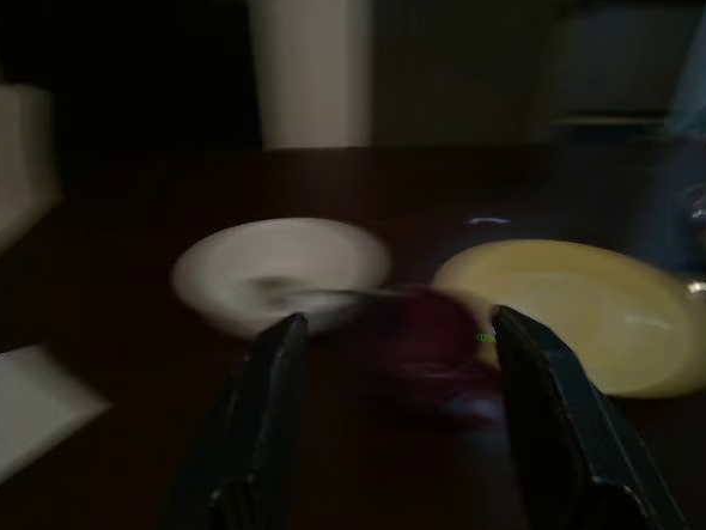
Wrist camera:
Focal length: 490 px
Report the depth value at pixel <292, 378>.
0.086 metres
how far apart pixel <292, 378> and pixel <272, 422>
0.011 metres
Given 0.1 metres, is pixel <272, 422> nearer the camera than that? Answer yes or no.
yes
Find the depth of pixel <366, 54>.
0.980 metres
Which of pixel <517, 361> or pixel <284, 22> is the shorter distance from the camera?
pixel <517, 361>
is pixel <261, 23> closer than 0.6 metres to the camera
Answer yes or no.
no
